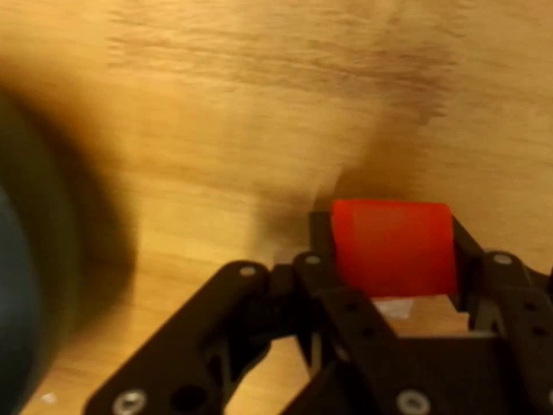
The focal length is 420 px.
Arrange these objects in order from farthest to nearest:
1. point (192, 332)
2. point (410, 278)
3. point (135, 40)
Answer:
point (135, 40), point (410, 278), point (192, 332)

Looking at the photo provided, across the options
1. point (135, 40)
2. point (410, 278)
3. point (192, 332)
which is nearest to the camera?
point (192, 332)

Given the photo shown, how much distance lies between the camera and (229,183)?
183mm

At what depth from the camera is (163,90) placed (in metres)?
0.179

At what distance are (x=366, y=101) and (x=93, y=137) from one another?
0.385 ft

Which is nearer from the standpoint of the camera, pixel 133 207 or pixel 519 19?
pixel 519 19

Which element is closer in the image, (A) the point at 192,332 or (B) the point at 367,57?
(A) the point at 192,332

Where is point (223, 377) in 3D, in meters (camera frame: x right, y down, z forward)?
(-0.012, 0.039, 0.099)

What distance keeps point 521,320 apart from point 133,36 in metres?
0.169

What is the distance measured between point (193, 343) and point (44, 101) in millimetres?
148

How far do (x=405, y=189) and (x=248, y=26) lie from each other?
0.089 m

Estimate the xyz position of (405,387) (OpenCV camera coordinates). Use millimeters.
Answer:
(21, 30, 69)

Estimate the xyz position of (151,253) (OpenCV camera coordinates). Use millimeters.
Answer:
(-57, 21, 200)

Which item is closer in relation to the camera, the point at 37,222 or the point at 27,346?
the point at 37,222

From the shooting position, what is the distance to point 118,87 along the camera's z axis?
0.182 meters

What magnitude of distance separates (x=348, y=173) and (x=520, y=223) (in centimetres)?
7.2

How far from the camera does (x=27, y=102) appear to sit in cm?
19.1

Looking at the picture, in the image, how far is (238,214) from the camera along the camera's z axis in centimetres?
18.6

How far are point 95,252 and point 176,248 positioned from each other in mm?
40

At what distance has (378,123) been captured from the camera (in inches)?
6.49

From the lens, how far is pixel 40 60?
18.6 cm

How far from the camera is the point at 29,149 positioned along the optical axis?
15.5 centimetres

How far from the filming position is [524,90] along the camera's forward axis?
0.152 meters
